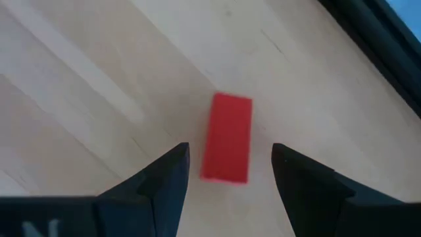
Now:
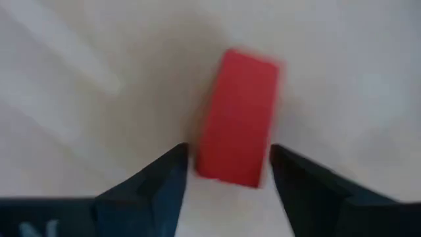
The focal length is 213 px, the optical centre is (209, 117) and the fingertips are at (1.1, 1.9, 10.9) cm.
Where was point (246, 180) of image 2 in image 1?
[237, 177]
